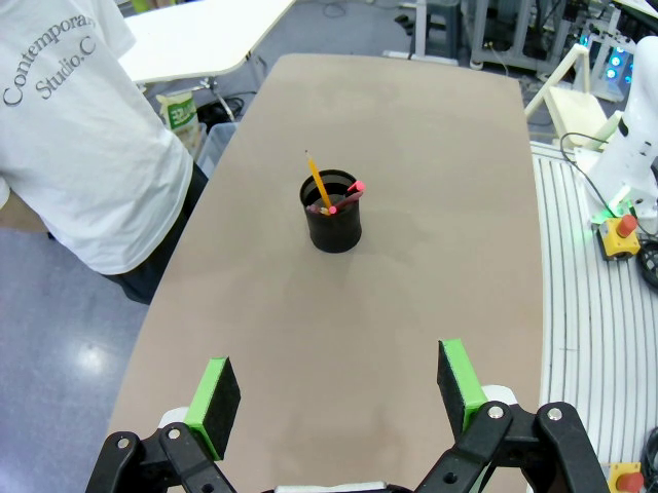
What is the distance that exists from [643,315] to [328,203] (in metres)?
0.70

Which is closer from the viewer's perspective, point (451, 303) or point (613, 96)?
point (451, 303)

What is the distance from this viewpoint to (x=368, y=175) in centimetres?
64.5

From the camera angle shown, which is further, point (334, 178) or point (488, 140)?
point (488, 140)

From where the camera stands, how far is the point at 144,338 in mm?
531

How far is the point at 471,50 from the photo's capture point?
7.080 ft

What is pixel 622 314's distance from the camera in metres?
0.60

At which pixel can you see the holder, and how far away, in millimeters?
[332,218], 493 millimeters

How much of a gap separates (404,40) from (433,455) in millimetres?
2900

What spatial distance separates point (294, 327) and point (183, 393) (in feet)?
0.63

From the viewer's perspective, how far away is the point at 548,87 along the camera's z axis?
106.4cm

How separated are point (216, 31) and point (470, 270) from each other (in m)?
1.05

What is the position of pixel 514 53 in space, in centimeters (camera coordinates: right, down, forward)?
(123.3, -134.3, 204.1)

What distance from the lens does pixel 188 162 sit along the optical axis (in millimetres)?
816

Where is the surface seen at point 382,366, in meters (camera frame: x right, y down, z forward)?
(0.070, 0.151, 0.483)

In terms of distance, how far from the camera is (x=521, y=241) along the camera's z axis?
0.55m

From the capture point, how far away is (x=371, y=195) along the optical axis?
623mm

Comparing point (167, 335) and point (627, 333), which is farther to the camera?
point (627, 333)
